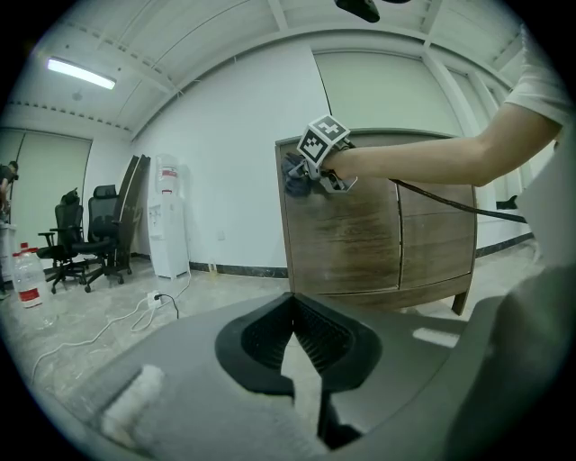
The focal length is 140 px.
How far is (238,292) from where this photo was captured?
0.861m

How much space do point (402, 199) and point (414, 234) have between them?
0.398 feet

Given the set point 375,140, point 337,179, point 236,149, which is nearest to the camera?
point 337,179

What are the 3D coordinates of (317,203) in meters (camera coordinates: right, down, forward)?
(0.088, -0.073, 0.416)

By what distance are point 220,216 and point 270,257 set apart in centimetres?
58.3

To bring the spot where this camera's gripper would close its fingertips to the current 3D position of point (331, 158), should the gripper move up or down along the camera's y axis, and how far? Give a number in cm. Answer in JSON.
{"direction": "up", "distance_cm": 20.2}

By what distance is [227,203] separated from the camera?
3.677ft

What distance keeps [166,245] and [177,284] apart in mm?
386

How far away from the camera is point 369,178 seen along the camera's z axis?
372mm

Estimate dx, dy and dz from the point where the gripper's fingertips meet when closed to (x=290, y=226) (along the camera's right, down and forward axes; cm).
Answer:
(-0.4, -5.6, 33.1)

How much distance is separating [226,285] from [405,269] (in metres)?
1.110

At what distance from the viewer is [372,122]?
2.959 feet

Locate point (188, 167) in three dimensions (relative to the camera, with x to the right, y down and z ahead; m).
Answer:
(-1.109, -0.664, 1.217)

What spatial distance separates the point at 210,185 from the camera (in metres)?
1.154

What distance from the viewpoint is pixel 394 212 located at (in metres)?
0.360

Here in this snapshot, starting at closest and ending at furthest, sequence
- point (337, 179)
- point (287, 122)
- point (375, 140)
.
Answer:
point (337, 179) < point (375, 140) < point (287, 122)

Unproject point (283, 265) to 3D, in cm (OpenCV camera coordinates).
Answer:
(-4.1, 30.2, 104.5)

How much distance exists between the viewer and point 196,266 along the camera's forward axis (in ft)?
4.212

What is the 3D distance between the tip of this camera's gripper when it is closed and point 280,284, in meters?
0.940

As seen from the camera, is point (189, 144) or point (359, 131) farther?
point (189, 144)

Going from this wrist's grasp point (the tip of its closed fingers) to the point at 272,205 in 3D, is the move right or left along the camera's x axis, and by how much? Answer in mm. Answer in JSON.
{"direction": "left", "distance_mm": 138}

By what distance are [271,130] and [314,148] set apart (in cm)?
99.5

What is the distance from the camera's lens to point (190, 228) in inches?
49.71

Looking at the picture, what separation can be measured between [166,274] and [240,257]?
811 mm

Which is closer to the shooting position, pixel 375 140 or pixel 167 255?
pixel 375 140

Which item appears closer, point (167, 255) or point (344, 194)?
point (344, 194)

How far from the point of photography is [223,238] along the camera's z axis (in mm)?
1161
